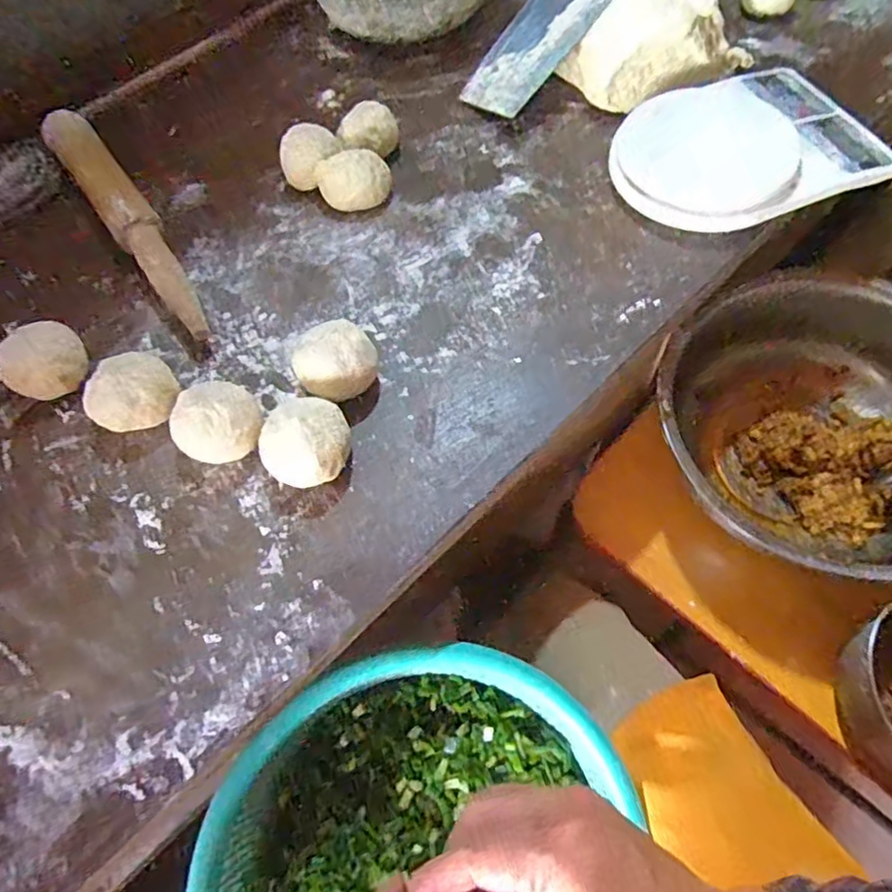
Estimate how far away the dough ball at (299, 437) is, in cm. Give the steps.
Edge pixels: (257, 443), (350, 443)
Physical span ≈ 6.0 cm
Span in the image = 350 − 257 = 93 px
Focal length ≈ 620 px
Distance = focal length × physical span / span in the image = 620 × 6.0 / 93 = 40.0 cm
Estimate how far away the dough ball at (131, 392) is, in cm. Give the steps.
Edge pixels: (83, 391), (180, 391)
Physical span ≈ 6.7 cm
Span in the image = 180 − 83 = 97 px
Distance = focal length × physical span / span in the image = 620 × 6.7 / 97 = 42.8 cm
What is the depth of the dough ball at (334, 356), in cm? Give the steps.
Edge pixels: (290, 360), (378, 360)
Physical span ≈ 6.1 cm
Span in the image = 378 − 290 = 88 px
Distance = focal length × physical span / span in the image = 620 × 6.1 / 88 = 43.0 cm
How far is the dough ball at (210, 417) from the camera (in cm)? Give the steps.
Edge pixels: (168, 422), (263, 422)
Physical span ≈ 6.3 cm
Span in the image = 263 − 168 = 95 px
Distance = focal length × physical span / span in the image = 620 × 6.3 / 95 = 41.1 cm
